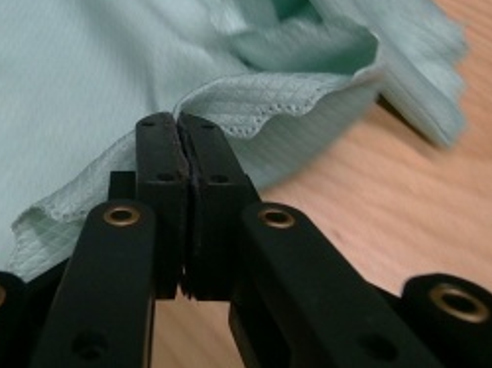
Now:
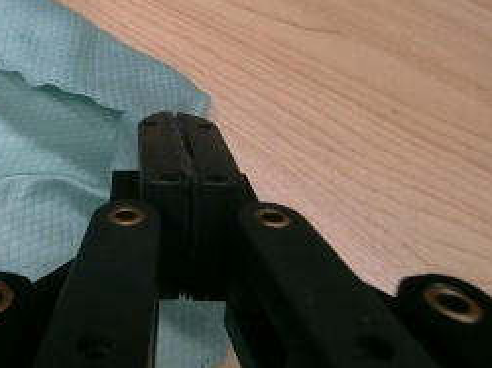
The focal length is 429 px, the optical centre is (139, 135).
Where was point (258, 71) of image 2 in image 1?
out of view
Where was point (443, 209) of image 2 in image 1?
out of view
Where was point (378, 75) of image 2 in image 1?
out of view
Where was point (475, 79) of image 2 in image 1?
out of view
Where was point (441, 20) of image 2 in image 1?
out of view
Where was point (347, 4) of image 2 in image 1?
out of view
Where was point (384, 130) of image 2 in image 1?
out of view
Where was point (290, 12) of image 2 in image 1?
out of view
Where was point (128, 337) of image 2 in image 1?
on the gripper
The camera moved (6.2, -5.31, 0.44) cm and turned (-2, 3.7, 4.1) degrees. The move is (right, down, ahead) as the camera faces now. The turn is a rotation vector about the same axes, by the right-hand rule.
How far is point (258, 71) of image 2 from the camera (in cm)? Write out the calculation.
Same point in image 1: out of view, so can't triangulate
Estimated depth: about 17.8 cm
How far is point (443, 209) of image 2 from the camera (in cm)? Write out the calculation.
Same point in image 1: out of view, so can't triangulate
Estimated depth: about 15.3 cm
